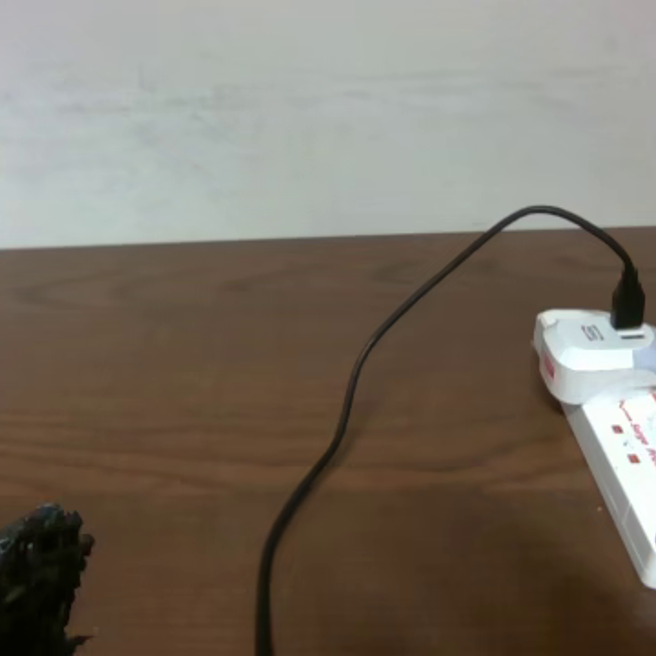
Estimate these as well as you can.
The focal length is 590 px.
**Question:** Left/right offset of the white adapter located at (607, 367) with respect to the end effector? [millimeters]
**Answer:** right 140

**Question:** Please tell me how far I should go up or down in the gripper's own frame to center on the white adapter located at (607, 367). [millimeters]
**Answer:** down 84

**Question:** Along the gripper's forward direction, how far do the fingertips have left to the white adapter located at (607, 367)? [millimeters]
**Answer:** 214

